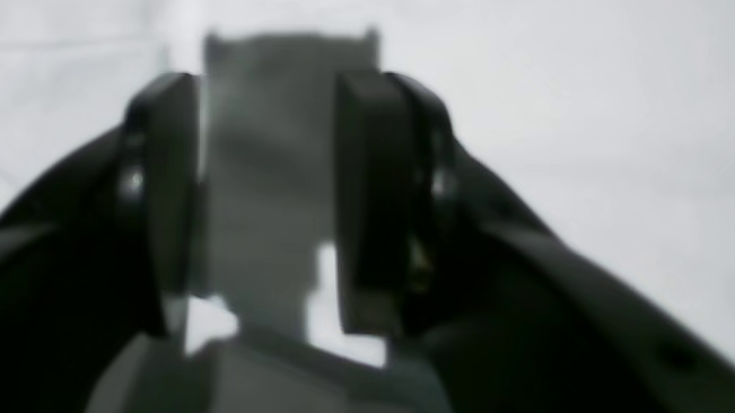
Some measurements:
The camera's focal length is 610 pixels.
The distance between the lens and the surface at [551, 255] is 76 mm.
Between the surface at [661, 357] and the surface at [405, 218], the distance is 33 mm.
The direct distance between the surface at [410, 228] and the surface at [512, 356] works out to 20 mm.
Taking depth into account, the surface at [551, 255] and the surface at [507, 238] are 5 mm apart.
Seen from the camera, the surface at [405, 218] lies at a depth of 84 mm.
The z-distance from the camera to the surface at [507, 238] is 79 mm.
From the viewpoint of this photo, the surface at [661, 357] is 63 mm away.
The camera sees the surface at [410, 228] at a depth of 84 mm.
